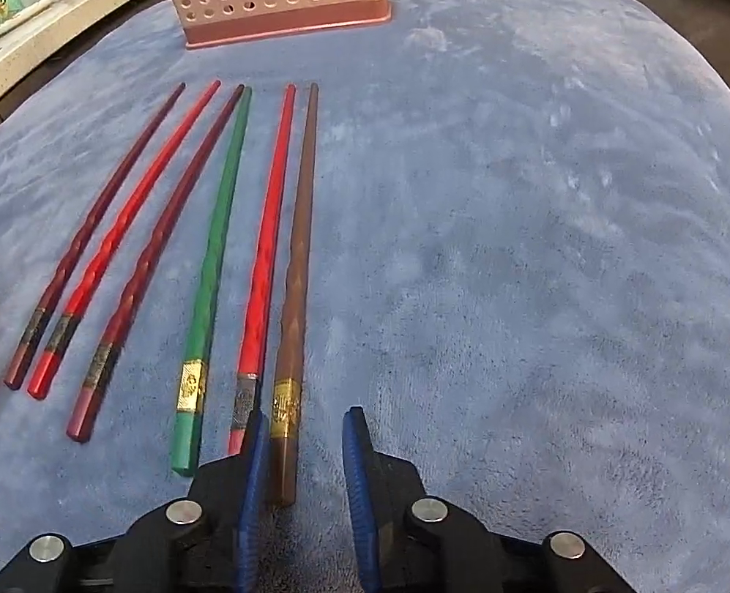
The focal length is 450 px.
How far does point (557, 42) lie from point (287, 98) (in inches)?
8.51

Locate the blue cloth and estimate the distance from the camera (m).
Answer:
(560,275), 0.162 m

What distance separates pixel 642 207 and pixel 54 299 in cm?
27.7

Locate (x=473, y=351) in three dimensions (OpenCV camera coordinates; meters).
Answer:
(0.036, 0.018, 0.147)

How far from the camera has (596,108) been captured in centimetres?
23.0

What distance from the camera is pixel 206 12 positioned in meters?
0.321

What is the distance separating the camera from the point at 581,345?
14.4cm

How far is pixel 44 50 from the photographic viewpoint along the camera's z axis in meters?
0.417

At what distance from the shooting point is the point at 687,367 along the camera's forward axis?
13.4cm

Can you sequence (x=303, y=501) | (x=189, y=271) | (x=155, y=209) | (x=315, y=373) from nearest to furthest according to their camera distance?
(x=303, y=501), (x=315, y=373), (x=189, y=271), (x=155, y=209)

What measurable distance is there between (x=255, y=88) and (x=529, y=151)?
17.9 centimetres

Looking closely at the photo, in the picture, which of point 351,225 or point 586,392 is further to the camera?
point 351,225

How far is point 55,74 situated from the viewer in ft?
1.485

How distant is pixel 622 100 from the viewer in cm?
23.6

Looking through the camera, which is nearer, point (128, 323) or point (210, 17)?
point (128, 323)

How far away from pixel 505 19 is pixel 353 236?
0.285m

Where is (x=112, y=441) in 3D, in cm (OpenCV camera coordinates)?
(-8.7, 5.1, 13.5)

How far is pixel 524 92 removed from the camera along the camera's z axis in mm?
242
